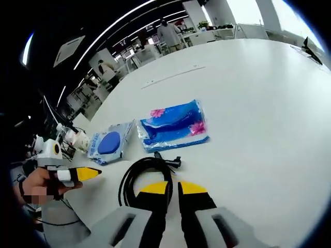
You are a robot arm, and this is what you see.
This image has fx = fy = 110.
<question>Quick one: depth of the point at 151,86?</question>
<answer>428 millimeters or so.</answer>
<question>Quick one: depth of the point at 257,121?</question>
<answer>147 millimeters or so.</answer>
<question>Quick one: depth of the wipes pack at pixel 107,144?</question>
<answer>280 millimeters or so.</answer>
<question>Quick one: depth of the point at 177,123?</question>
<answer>203 millimeters or so.</answer>
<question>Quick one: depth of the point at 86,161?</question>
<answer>313 millimeters or so.</answer>
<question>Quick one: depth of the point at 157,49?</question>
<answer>2177 millimeters or so.</answer>
